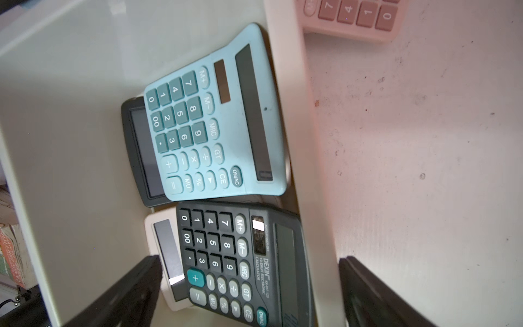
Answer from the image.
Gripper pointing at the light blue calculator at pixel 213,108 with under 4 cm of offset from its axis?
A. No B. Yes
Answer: A.
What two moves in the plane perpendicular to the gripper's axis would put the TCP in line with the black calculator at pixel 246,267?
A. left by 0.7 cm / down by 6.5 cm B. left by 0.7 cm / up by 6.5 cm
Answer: A.
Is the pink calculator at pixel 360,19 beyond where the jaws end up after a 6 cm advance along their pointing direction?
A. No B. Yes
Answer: B.
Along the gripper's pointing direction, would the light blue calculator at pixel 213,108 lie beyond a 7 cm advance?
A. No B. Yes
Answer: B.
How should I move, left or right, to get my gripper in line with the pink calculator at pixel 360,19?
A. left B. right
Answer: B.
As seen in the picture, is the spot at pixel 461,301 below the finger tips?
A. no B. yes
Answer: B.
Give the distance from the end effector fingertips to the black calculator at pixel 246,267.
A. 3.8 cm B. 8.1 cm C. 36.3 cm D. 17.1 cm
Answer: B.
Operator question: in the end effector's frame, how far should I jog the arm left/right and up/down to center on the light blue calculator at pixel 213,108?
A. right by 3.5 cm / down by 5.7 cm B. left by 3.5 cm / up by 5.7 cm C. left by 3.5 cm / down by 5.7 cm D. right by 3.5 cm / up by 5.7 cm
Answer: B.
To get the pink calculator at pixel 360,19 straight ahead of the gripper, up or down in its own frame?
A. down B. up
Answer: B.
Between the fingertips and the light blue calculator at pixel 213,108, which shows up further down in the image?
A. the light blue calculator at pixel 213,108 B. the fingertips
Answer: B.
